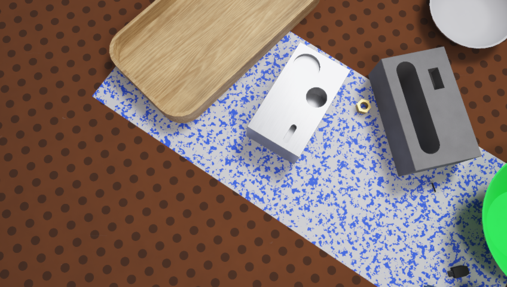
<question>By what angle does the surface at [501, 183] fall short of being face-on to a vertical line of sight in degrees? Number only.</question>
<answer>55</answer>
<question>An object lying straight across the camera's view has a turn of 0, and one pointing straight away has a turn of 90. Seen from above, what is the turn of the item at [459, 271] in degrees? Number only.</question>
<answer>12</answer>
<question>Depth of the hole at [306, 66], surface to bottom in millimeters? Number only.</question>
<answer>8</answer>
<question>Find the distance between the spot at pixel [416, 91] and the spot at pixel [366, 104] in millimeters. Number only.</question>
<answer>72</answer>
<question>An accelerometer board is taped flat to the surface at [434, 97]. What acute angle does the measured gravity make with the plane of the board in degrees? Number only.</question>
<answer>90</answer>
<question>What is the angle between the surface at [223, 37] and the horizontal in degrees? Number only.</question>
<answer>0</answer>
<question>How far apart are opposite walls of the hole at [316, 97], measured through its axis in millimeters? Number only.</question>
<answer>30</answer>
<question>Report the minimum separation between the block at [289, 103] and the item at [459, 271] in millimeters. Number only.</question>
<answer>263</answer>
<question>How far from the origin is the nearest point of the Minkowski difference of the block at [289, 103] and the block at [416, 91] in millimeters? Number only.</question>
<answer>46</answer>
